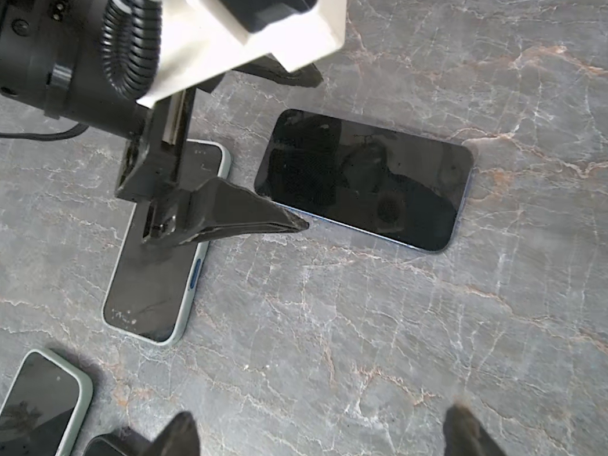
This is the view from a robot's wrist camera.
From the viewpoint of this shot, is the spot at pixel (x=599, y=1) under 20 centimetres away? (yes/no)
no
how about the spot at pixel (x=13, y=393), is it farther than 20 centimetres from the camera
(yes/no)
yes
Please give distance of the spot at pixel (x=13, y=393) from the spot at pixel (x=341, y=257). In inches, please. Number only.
11.1
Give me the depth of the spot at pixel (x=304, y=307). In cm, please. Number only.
27.2
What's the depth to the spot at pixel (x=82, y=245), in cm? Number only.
35.6
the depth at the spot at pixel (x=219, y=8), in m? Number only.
0.120
